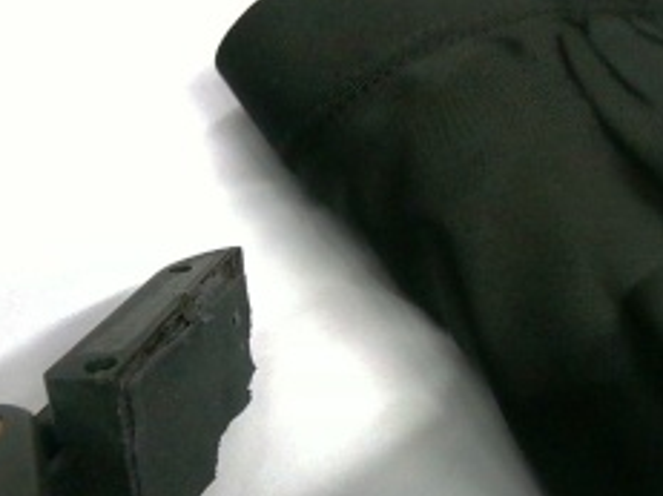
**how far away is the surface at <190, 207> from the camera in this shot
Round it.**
12 cm

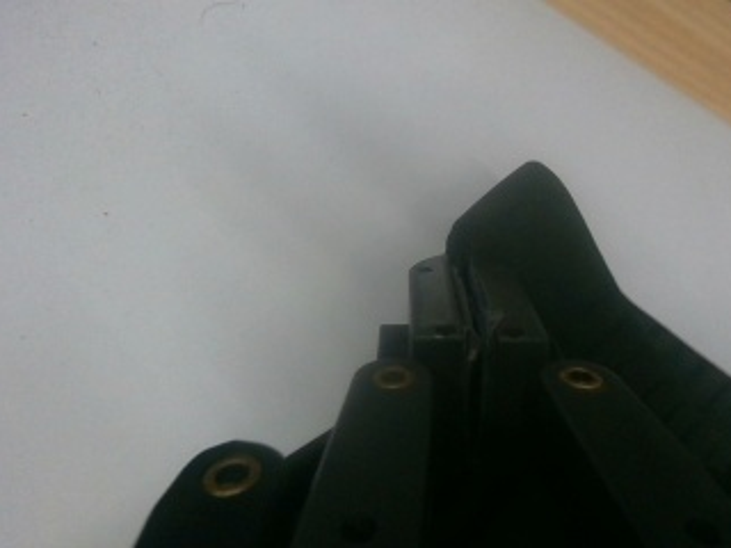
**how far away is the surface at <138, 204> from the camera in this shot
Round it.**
14 cm

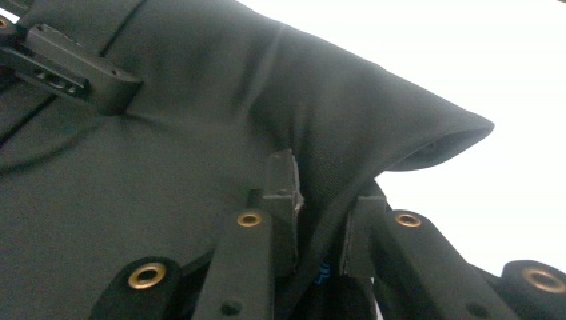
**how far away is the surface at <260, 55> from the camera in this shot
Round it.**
15 cm

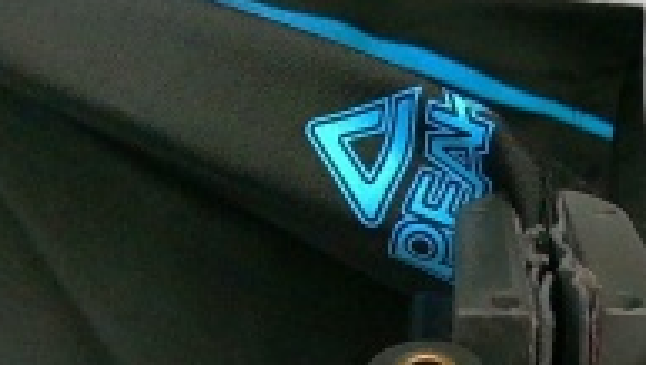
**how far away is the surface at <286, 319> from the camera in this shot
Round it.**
22 cm

